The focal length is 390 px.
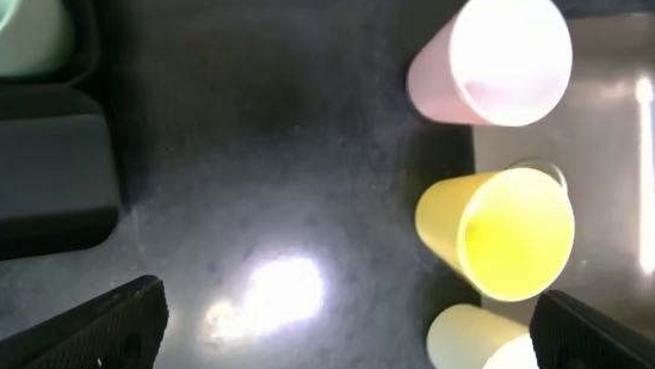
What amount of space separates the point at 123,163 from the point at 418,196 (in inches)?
8.23

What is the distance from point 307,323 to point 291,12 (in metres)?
0.222

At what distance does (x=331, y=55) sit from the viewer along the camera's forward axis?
11.05 inches

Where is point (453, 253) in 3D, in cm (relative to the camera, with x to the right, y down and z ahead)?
(7.3, 4.0, 22.3)

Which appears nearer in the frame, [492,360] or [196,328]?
[492,360]

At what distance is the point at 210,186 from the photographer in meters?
0.262

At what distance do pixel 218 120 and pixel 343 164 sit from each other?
0.303ft

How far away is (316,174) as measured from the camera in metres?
0.280

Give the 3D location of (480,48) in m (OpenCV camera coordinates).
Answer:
(0.104, -0.092, 0.262)

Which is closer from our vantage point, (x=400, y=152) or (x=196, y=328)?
(x=196, y=328)

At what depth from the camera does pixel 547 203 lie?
0.231 metres

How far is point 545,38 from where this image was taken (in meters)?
0.224

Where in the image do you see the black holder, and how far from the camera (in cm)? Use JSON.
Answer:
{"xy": [28, 177], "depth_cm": 23.5}

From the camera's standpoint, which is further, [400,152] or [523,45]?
[400,152]

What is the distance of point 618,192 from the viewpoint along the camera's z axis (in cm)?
34.5

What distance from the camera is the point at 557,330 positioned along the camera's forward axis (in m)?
0.086

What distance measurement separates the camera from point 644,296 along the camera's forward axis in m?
0.353

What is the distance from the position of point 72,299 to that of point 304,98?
201mm
